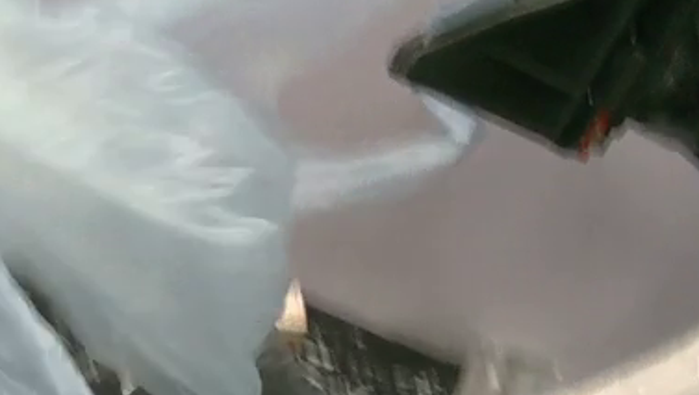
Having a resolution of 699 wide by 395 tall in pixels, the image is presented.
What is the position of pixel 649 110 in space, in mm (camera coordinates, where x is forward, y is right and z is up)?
(378, 133, 39)

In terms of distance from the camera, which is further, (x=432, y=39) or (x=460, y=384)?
(x=460, y=384)

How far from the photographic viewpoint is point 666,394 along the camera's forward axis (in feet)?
1.981

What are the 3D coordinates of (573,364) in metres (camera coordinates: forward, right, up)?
(0.917, 0.245, -0.186)

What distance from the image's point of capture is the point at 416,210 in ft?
2.831

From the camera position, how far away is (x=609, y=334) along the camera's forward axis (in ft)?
2.906

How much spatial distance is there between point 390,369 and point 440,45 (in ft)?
1.881

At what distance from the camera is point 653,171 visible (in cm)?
77.9

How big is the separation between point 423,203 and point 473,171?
0.211ft

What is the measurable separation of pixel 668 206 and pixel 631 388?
0.789ft

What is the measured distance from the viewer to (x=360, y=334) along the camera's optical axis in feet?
2.841

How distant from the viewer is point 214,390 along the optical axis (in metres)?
0.097

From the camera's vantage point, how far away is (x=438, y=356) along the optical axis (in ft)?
2.870

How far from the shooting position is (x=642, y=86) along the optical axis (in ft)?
1.129

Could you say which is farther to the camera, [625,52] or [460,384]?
[460,384]

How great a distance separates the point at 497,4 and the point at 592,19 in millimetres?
39

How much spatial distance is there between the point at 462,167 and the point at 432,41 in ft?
1.708

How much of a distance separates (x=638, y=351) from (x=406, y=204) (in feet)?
0.955

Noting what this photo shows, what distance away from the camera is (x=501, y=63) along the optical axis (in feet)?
1.063

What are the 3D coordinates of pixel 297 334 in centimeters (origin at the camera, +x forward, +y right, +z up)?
(83.5, -5.6, -14.4)
